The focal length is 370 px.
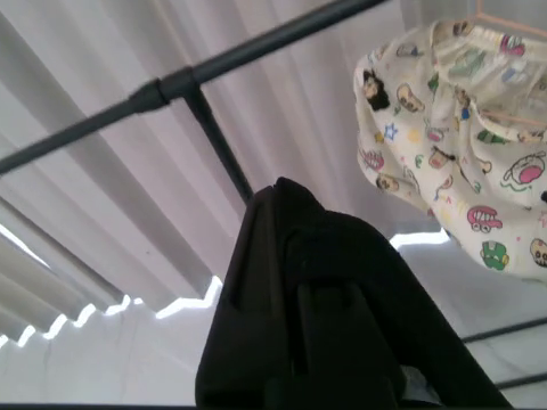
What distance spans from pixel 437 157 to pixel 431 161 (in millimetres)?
11

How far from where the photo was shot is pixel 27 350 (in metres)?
1.716

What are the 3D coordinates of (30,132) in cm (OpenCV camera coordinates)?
(-62.8, -18.7, 91.1)

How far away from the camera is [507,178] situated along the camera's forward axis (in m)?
0.538

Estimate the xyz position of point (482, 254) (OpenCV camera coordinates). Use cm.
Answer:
(35.0, 8.4, 65.4)

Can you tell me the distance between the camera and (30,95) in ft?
2.792

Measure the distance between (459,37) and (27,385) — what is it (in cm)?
203.9

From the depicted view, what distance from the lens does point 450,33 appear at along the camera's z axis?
1.583 feet

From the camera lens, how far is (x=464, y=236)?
26.36 inches

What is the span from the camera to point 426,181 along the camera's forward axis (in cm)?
66.8

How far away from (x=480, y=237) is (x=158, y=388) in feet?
4.188

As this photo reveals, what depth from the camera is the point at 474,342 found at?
3.858 feet

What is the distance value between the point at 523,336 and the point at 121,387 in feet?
4.688

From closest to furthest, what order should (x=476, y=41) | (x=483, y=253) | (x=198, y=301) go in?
(x=476, y=41) < (x=483, y=253) < (x=198, y=301)

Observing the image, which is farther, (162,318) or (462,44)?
(162,318)

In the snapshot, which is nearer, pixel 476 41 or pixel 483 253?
pixel 476 41

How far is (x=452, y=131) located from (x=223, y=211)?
770 millimetres

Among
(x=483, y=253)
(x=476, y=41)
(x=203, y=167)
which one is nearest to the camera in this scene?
(x=476, y=41)

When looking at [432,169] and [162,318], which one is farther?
[162,318]

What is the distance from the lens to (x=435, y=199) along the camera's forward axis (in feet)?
2.221

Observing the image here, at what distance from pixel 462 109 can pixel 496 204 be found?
18.0cm

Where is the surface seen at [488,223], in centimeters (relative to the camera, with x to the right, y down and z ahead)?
(35.0, 3.1, 63.8)

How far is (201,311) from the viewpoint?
1538 mm
